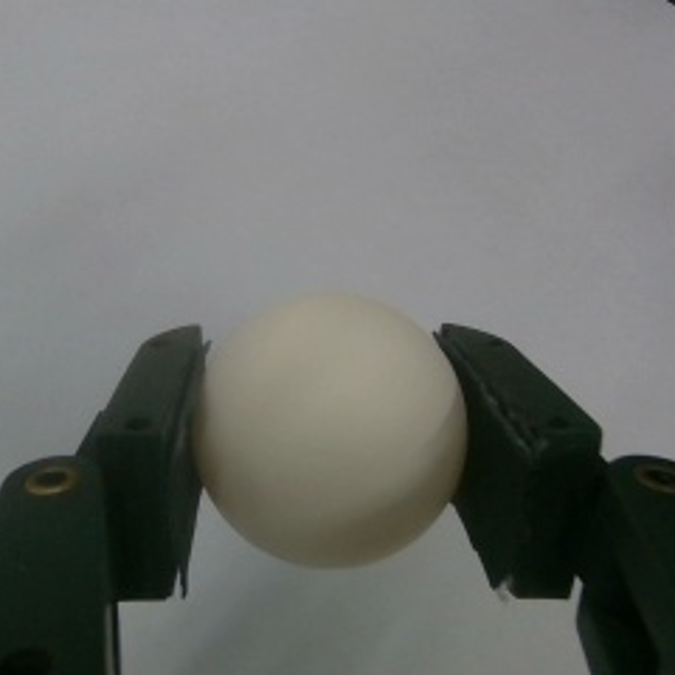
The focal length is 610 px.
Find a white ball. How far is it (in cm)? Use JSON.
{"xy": [330, 417], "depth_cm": 6.9}
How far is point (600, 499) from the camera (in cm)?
6.0
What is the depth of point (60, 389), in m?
0.175
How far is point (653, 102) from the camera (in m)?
0.319
